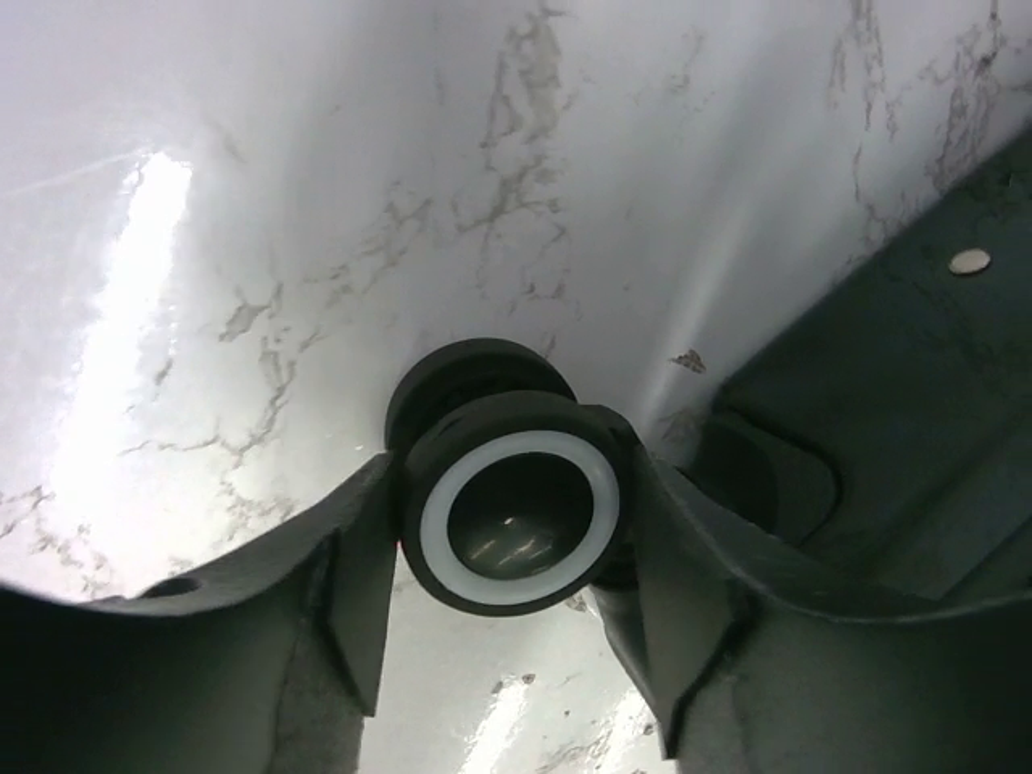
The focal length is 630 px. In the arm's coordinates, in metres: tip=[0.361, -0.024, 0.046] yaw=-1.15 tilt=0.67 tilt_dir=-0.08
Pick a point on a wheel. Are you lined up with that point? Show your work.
Wheel: pixel (463, 371)
Where the gripper would land if lowered straight down: (517, 468)
Error right in the image ~ -0.006 m
Error up in the image ~ 0.018 m
Image right, in the arm's axes = (cos(yaw), sin(yaw)) = (cos(-1.15), sin(-1.15)) = (0.408, -0.913)
Image up, in the arm's axes = (-sin(yaw), cos(yaw)) = (0.913, 0.408)
Move = error right * image right + error up * image up = -0.006 * (0.408, -0.913) + 0.018 * (0.913, 0.408) = (0.014, 0.013) m
New position = tip + move = (0.361, -0.024) + (0.014, 0.013) = (0.375, -0.011) m
Distance to move = sqrt(0.014**2 + 0.013**2) = 0.019 m
Lined up (within 0.02 m)? 0.019 < 0.02, so yes
